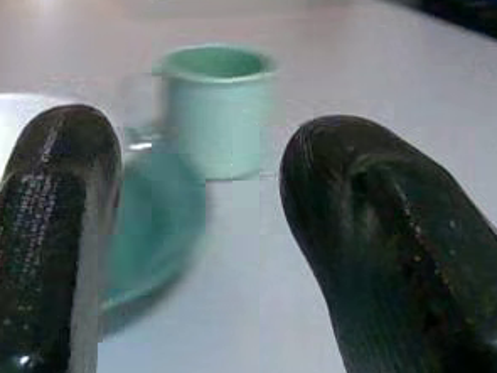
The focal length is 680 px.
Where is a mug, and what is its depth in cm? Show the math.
Pixel: (216, 83)
Opposite edges: (163, 105), (267, 119)
Size in pixels = √((267 − 163)² + (119 − 105)²) = 105 px
Real size ≈ 6.9 cm
Depth = focal length × real size / size in pixels = 680 × 6.9 / 105 = 44.7 cm
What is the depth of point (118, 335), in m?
0.312
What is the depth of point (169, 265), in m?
0.318
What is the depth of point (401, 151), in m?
0.082
